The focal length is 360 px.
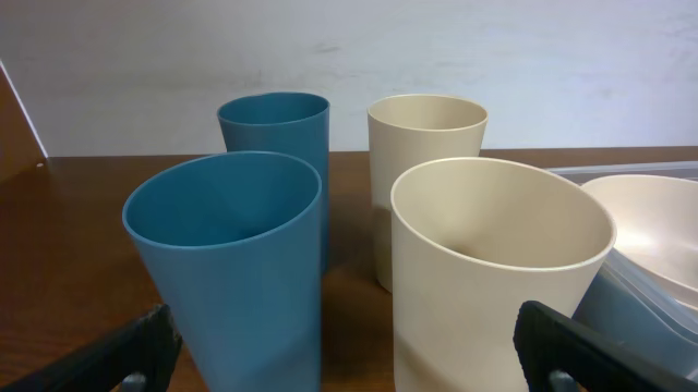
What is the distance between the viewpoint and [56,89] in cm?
58.3

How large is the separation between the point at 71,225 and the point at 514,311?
0.519 metres

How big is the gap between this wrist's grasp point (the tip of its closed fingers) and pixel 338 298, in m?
0.241

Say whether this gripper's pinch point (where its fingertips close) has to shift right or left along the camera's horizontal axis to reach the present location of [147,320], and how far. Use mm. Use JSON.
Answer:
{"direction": "left", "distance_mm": 46}

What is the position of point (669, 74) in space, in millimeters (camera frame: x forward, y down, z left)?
(557, -195, -507)

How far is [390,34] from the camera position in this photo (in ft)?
1.747

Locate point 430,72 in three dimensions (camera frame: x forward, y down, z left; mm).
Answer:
(560, -198, -127)

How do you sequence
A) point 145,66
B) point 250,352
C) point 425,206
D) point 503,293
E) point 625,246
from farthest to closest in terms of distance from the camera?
point 145,66, point 625,246, point 425,206, point 250,352, point 503,293

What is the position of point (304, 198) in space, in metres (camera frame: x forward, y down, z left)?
(0.187, 0.001, 0.024)

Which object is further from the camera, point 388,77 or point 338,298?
point 388,77

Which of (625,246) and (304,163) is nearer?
(304,163)

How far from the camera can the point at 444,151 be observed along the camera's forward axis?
23.3cm

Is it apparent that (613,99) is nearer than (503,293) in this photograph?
No

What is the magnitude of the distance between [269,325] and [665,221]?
1.189 ft

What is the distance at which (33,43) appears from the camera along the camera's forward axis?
0.548 meters

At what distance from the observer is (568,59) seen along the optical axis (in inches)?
21.52

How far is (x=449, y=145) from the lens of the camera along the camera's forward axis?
0.757 feet

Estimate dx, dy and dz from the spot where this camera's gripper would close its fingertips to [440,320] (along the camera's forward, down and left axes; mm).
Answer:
(45, 16, -37)

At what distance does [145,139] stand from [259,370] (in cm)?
58.5

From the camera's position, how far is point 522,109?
0.588m

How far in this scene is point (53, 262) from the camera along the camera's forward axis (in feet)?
1.251

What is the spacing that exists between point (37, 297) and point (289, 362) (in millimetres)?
310

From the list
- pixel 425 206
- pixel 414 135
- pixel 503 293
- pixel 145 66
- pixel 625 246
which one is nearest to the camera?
pixel 503 293

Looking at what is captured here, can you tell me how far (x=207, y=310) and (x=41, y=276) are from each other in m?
0.341

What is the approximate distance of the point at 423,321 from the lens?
0.491ft

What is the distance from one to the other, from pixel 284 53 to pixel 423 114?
0.331m

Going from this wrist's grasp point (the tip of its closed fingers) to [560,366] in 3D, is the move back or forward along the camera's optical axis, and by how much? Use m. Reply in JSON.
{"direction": "back", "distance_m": 0.018}
